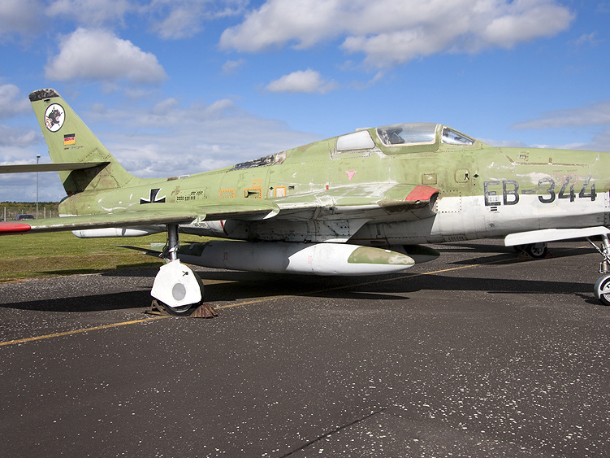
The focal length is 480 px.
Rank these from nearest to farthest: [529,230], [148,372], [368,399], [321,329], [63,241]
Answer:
[368,399], [148,372], [321,329], [529,230], [63,241]

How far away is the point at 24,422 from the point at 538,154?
26.0 ft

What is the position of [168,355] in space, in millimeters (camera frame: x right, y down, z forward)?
(-1491, 1374, 5308)

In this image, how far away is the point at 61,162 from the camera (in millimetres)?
12136

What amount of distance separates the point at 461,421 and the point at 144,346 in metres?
3.73

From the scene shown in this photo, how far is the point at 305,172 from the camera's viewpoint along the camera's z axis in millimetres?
9394

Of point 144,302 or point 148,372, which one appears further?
point 144,302

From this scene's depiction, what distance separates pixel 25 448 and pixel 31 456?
150 millimetres

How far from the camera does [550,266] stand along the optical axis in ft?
43.8

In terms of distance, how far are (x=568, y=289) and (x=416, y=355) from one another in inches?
229

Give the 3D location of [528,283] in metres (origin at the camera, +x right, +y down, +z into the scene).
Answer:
(4.82, 1.17, 10.19)

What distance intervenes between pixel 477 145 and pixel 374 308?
3482 millimetres

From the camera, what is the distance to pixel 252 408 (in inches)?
151

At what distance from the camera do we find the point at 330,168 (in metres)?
9.19

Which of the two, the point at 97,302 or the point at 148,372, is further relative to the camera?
the point at 97,302

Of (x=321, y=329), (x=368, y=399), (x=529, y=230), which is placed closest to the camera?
(x=368, y=399)

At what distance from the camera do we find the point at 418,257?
9.50 meters

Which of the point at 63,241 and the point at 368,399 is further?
the point at 63,241

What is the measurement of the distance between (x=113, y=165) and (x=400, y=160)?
24.0 feet

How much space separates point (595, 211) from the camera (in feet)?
24.8

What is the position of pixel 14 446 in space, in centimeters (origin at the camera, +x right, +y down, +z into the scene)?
(-194, 144, 329)

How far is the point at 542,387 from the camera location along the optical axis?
416 centimetres

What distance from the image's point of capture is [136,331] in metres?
6.43
